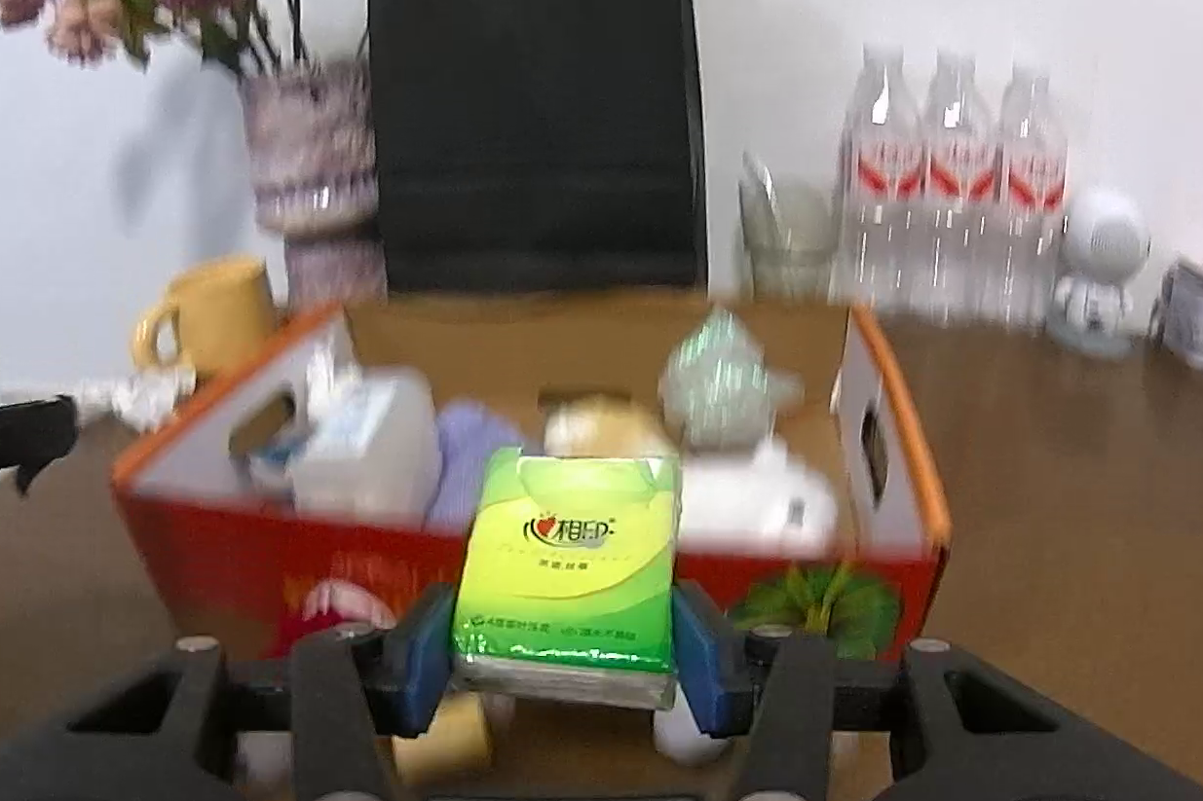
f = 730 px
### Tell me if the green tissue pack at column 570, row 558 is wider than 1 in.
Yes.

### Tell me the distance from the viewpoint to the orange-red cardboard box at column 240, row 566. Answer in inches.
10.7 in.

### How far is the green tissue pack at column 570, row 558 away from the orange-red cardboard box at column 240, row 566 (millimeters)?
185 mm.

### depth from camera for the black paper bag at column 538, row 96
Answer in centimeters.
49.2 cm.

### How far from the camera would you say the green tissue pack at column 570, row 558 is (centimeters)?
14.6 cm.

